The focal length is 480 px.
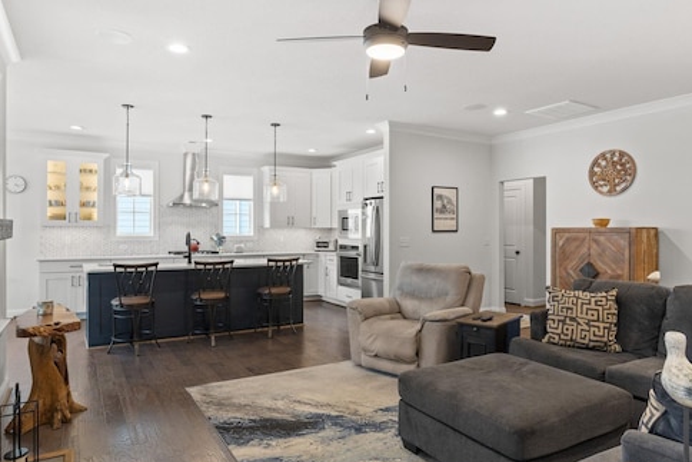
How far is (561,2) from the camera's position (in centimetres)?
300

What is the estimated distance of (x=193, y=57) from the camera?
3.99 m

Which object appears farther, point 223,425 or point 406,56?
point 406,56

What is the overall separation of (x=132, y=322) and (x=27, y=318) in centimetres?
209

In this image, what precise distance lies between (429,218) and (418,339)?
2991 millimetres

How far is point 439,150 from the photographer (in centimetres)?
695

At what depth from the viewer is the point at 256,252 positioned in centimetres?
888

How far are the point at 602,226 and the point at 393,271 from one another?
103 inches

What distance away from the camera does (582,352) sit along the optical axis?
3312mm

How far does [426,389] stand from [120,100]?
4571 millimetres

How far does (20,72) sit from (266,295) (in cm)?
335

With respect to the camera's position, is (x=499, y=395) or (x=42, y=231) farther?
(x=42, y=231)

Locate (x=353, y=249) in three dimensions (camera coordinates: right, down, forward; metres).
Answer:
(0.14, 0.32, 8.18)

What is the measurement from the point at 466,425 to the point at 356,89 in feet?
11.5

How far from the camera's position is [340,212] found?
8648mm

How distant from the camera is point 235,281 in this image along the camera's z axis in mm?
6230

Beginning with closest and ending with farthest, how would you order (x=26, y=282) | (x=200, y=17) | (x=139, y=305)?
(x=200, y=17) < (x=139, y=305) < (x=26, y=282)

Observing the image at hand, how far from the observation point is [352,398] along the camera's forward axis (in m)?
3.79

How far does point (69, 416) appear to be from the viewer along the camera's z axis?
341 centimetres

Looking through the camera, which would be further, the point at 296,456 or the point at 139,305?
the point at 139,305

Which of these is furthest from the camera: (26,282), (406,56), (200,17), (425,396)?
(26,282)

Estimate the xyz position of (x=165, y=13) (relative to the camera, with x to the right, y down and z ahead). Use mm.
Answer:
(-1178, -1415, 3190)

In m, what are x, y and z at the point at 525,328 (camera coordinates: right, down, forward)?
(2.24, 1.22, 5.98)
